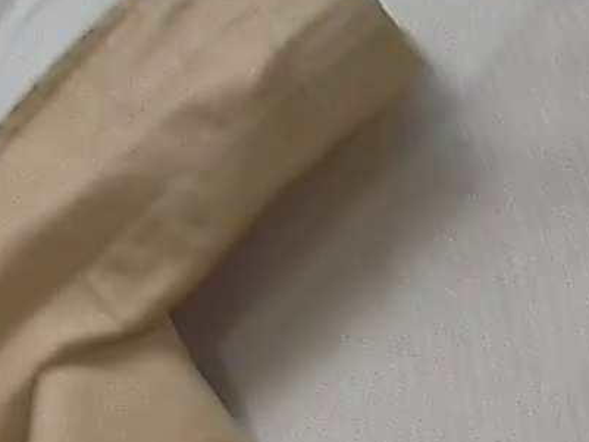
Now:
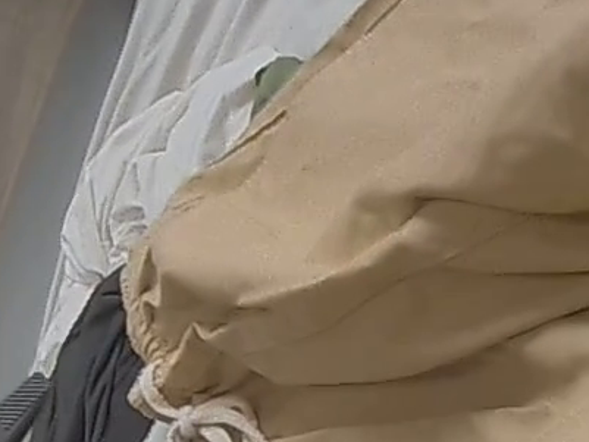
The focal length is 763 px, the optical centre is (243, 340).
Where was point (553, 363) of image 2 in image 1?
out of view
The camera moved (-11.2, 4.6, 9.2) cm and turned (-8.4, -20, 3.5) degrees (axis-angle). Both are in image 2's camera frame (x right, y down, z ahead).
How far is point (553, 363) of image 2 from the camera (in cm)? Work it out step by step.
In image 1: out of view, so can't triangulate
Estimated depth ≈ 19.5 cm
